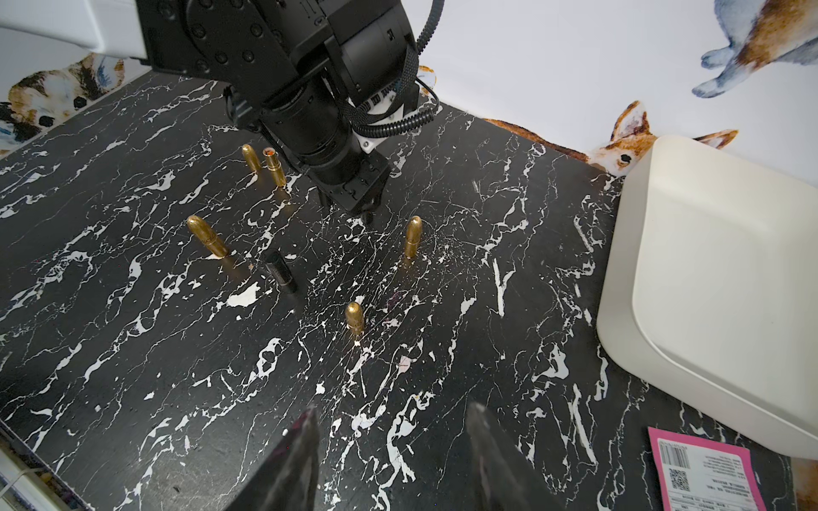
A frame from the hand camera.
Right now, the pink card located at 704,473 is 42.1 cm from the gripper tips.
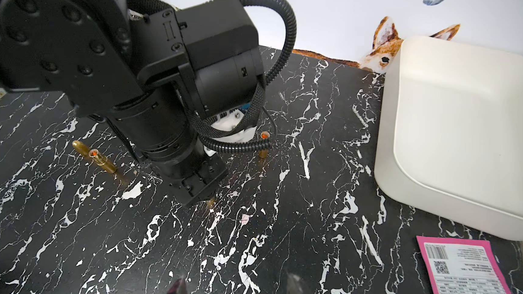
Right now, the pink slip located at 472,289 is 41.6 cm from the gripper tips.
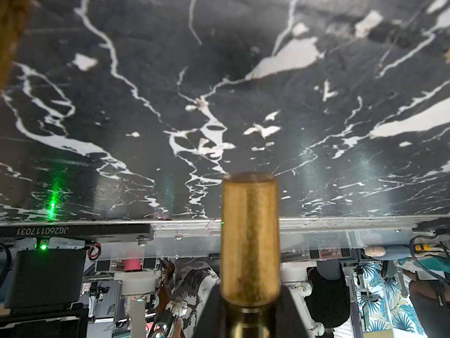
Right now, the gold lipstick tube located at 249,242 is 3.3 cm from the gripper tips.
